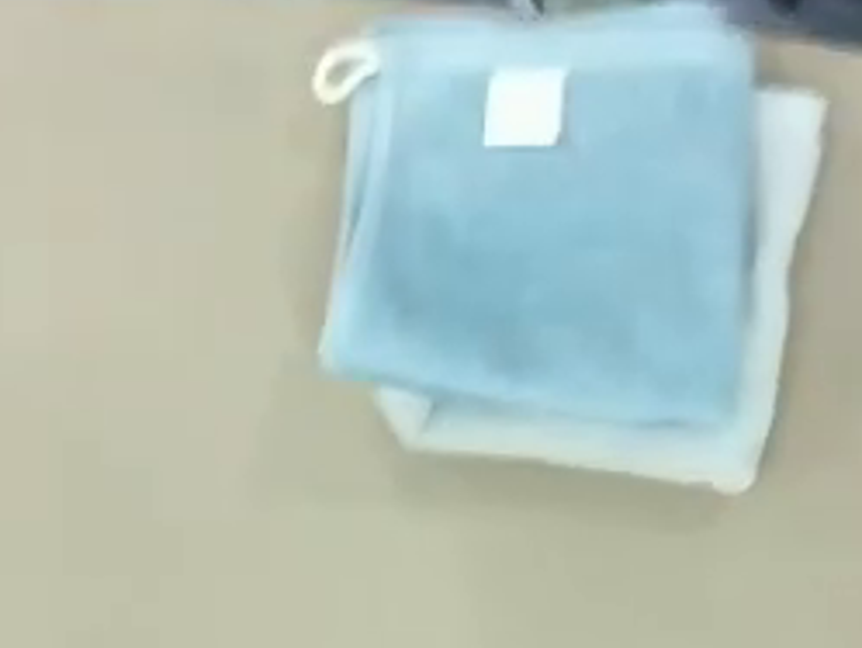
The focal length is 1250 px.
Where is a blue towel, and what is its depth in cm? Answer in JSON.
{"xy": [566, 282], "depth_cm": 50.4}
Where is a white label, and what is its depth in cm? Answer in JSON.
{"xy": [527, 98], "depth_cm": 52.2}
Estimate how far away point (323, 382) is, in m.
0.57
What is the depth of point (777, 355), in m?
0.52
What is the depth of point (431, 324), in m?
0.51
